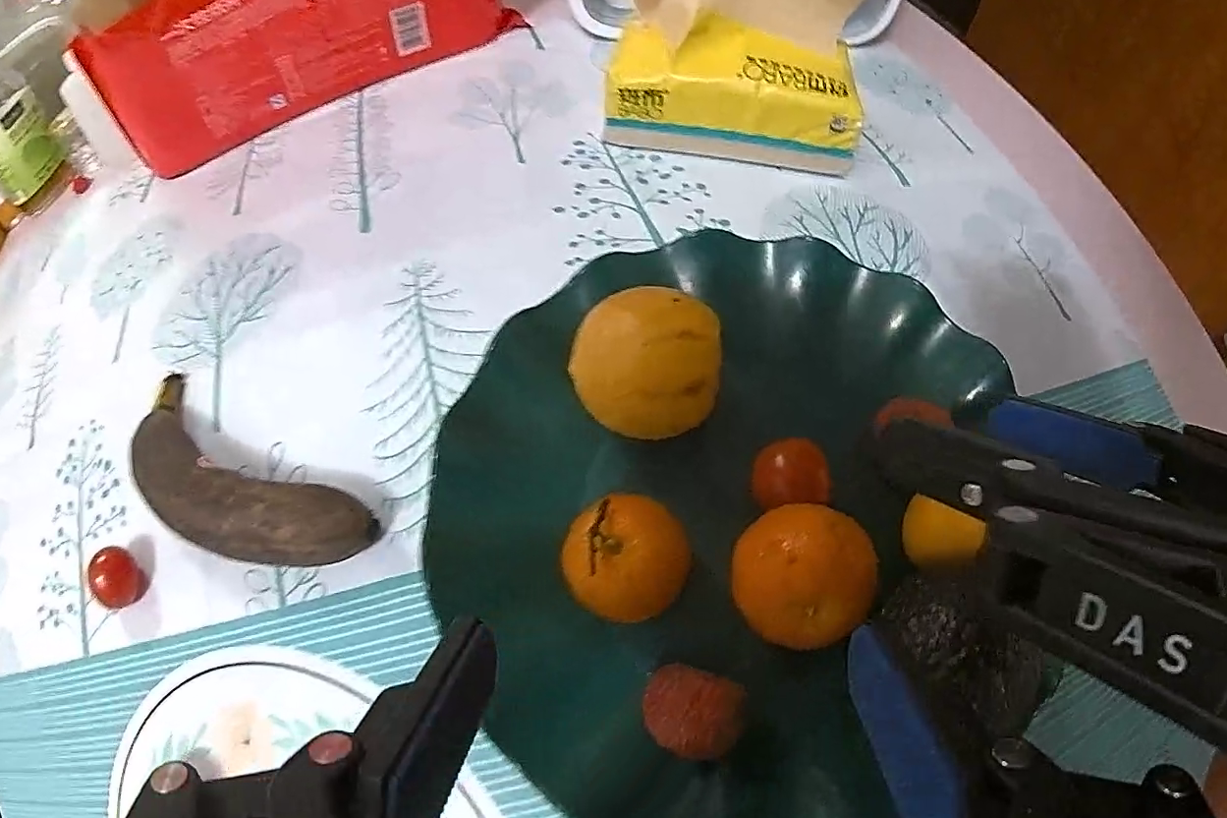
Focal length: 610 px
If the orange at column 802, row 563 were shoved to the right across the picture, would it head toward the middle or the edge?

the edge

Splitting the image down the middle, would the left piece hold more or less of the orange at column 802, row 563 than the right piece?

less

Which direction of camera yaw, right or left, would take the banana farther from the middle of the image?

right

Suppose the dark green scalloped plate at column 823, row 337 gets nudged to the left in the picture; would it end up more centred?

yes

